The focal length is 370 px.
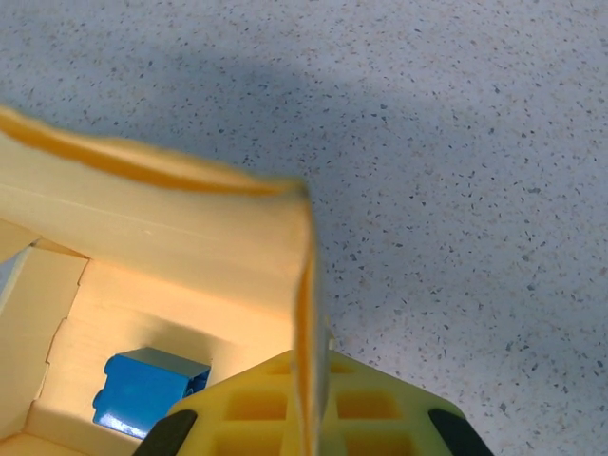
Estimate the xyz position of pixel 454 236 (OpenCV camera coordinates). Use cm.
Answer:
(8.9, 0.3, 22.2)

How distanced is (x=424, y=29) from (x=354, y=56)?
56 mm

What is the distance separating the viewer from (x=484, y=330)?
206 millimetres

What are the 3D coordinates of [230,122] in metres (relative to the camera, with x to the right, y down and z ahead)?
(-0.051, -0.074, 0.251)

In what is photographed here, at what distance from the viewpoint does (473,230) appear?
0.731 ft

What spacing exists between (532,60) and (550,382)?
210mm

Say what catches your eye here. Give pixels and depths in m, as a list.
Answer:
- small blue block [143,389]: 0.170 m

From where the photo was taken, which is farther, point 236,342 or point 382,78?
point 382,78

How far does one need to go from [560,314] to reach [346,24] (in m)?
0.24

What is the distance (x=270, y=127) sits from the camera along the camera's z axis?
9.78 inches

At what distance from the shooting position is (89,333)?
8.16 inches

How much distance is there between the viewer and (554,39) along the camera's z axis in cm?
26.0

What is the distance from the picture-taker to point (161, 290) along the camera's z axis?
0.21 m

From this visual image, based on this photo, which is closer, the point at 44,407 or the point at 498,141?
the point at 44,407

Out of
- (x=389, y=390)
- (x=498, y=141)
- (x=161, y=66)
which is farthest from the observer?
(x=161, y=66)

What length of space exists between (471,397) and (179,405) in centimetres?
18.2

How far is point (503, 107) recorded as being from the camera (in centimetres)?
24.6

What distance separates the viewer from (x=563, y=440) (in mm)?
189
